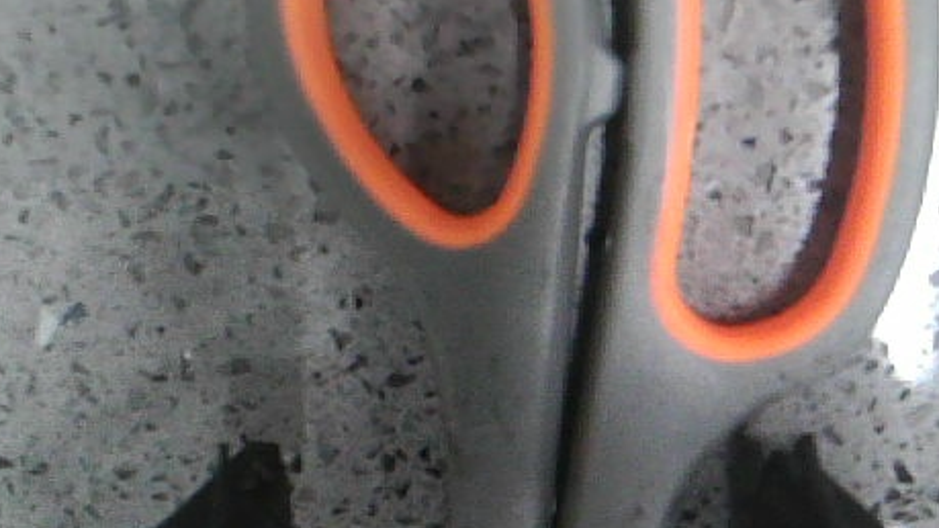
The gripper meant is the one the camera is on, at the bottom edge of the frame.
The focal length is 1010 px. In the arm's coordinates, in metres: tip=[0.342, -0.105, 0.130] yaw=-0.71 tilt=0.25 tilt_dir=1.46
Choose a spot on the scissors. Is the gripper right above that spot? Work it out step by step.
Scissors: pixel (586, 418)
Where the gripper would land: (527, 500)
Error right in the picture ≈ 0.007 m
Error up in the picture ≈ 0.010 m
Picture right, in the arm's axes = (cos(yaw), sin(yaw)) = (cos(-0.71), sin(-0.71)) = (0.758, -0.652)
Picture up, in the arm's axes = (-sin(yaw), cos(yaw)) = (0.652, 0.758)
Move = error right * picture right + error up * picture up = 0.007 * (0.758, -0.652) + 0.010 * (0.652, 0.758) = (0.012, 0.003) m
Goal = tip + move = (0.342, -0.105) + (0.012, 0.003) = (0.354, -0.102) m
Length of the move = sqrt(0.012^2 + 0.003^2) = 0.012 m
Lined up (within 0.02 m)? 0.012 < 0.02, so yes
